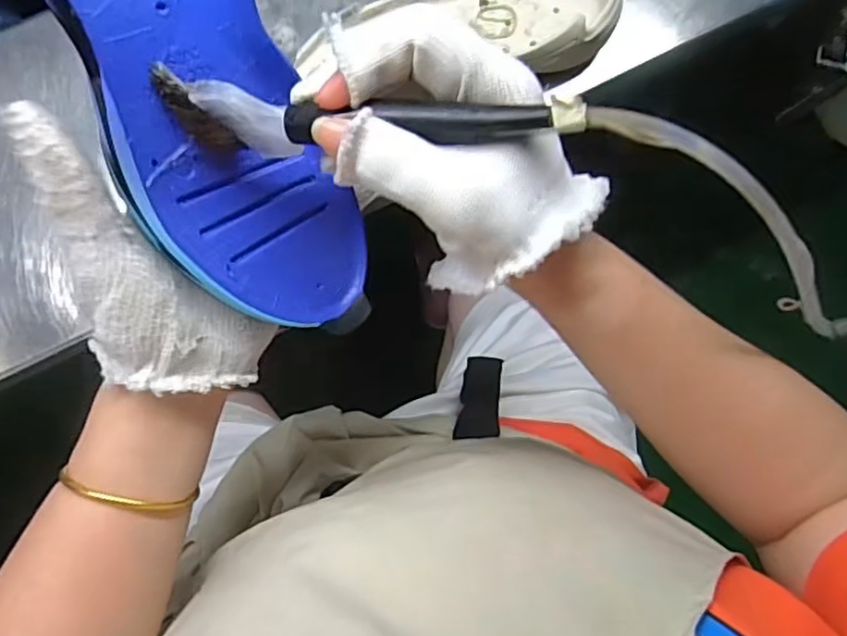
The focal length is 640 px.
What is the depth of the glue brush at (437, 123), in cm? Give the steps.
Edge pixels: (154, 93), (586, 129)
Actual size across the view ~ 16.3 cm
Size in the image = sqrt((586 - 154)**2 + (129 - 93)**2) = 433 px
Depth = focal length * actual size / size in the image = 640 * 16.3 / 433 = 24.1 cm
